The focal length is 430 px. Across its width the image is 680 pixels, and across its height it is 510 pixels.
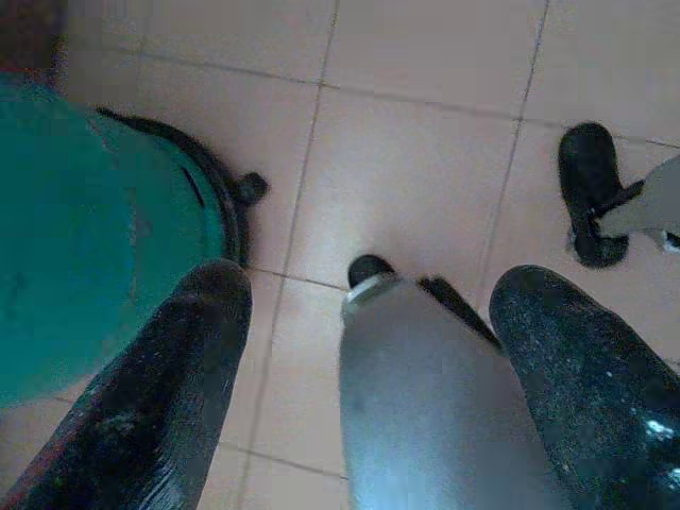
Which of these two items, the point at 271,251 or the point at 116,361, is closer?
the point at 116,361

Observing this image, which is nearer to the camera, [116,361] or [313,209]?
[116,361]

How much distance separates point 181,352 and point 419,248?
0.582 m

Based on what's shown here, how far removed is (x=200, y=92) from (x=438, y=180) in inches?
14.68

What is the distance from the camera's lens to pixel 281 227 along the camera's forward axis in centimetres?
64.7

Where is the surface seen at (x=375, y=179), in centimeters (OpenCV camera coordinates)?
(4.5, -10.5, 62.8)

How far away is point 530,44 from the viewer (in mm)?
579

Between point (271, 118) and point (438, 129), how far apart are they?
0.241 m

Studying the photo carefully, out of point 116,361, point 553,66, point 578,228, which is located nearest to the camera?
point 116,361

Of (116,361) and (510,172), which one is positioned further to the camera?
(510,172)

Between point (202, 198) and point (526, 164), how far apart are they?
0.442 m

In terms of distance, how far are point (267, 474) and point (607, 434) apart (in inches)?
28.53

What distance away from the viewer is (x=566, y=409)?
0.073m

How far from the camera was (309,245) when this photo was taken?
25.46 inches

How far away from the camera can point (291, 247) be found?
0.650m

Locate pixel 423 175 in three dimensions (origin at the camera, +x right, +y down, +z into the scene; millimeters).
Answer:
(113, -109, 622)

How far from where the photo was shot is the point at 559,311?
7.8 centimetres

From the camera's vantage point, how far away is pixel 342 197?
25.02 inches

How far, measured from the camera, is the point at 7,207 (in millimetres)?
243

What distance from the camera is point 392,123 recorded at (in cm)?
60.8

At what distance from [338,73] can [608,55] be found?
36.3 cm

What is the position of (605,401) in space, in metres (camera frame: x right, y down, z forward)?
(0.039, 0.023, 0.064)

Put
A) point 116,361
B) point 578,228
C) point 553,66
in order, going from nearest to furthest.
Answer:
point 116,361 < point 578,228 < point 553,66
